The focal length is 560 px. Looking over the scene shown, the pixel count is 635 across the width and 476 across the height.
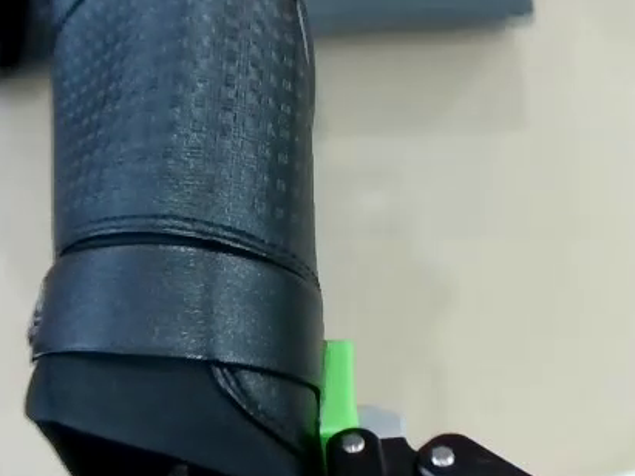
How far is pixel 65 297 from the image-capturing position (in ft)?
0.33

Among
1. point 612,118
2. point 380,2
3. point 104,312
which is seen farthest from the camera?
point 612,118

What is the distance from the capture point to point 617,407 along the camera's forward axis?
40.3cm

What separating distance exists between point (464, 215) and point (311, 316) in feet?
1.00

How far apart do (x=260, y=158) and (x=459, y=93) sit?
32.1 centimetres

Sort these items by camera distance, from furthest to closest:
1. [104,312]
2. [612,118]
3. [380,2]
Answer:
[612,118]
[380,2]
[104,312]

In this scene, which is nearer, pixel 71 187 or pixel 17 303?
pixel 71 187

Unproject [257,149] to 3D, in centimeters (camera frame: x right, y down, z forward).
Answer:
(-1.2, -1.8, 11.2)

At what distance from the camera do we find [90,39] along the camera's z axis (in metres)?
0.11

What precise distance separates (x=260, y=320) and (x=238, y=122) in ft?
0.13

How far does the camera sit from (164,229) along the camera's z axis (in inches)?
4.00

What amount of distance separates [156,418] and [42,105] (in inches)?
15.29

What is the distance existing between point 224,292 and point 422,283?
1.038 ft

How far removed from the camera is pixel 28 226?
408mm

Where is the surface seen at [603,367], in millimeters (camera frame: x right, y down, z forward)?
(228, 104, 402)

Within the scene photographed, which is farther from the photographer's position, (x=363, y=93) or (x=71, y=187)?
(x=363, y=93)

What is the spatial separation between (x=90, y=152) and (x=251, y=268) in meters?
0.04

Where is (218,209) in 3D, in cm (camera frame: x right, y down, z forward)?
(-1.9, -0.5, 10.5)

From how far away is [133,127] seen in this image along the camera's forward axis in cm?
10.6

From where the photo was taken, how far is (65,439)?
97 mm

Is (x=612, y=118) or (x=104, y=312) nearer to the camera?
(x=104, y=312)

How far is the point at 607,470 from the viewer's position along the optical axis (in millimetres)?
405

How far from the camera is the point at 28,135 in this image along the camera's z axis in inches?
15.96
